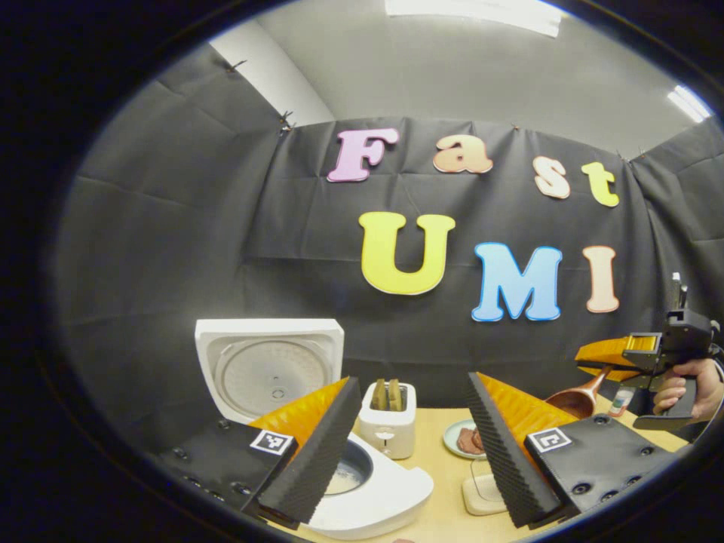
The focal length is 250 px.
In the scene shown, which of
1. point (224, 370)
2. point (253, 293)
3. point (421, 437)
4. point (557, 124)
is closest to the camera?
point (224, 370)

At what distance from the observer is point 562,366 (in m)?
0.60

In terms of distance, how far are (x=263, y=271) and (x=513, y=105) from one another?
8.210ft

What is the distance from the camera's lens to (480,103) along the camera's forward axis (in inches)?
60.11

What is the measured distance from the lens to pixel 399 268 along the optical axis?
0.86m

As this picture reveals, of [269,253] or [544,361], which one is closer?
[544,361]

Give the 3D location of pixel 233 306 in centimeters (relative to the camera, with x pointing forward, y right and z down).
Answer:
(91.3, -55.4, 16.1)

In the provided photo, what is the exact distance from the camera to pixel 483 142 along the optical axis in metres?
0.82

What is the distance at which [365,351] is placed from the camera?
84.2 centimetres

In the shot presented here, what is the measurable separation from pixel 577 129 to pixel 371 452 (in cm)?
297.8

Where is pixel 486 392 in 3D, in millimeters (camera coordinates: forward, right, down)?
(105, 66, 78)

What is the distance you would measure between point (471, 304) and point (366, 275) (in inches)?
15.54

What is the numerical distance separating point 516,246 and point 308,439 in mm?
883

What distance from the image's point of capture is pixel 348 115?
2181mm

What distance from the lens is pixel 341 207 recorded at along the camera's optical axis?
94.0 centimetres

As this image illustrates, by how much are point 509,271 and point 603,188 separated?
0.69 m

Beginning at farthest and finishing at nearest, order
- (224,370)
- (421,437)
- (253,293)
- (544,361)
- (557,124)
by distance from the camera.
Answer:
(557,124)
(253,293)
(544,361)
(421,437)
(224,370)

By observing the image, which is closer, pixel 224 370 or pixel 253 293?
pixel 224 370

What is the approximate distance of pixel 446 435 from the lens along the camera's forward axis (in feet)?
1.69

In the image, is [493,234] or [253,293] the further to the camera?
[253,293]

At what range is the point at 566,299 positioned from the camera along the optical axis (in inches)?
24.98

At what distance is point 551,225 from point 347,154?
3.029ft

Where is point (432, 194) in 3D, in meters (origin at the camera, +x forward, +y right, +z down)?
(0.860, 0.262, -0.343)
